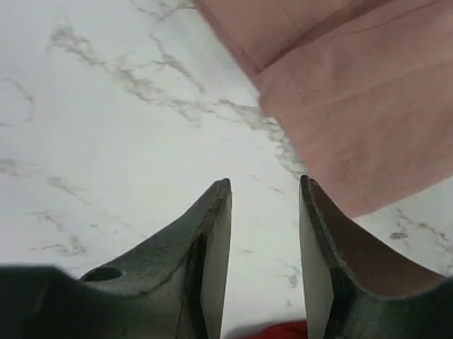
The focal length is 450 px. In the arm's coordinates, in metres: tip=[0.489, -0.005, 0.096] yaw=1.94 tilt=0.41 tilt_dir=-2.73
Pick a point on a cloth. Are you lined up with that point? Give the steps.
Cloth: at (418, 11)
Going straight down, the gripper lands at: (267, 105)
Gap right in the image ≈ 0.062 m
Gap up in the image ≈ 0.046 m
Image right, in the arm's axes = (cos(yaw), sin(yaw)) = (cos(1.94), sin(1.94)) = (-0.361, 0.933)
Image up, in the arm's axes = (-sin(yaw), cos(yaw)) = (-0.933, -0.361)
Move = gap right × image right + gap up × image up = 0.062 × (-0.361, 0.933) + 0.046 × (-0.933, -0.361) = (-0.065, 0.041) m
New position = tip + move = (0.489, -0.005) + (-0.065, 0.041) = (0.424, 0.036) m
Length of the move = √((-0.065)² + 0.041²) = 0.077 m
Lined up (within 0.02 m)? 0.077 ≥ 0.02, so no
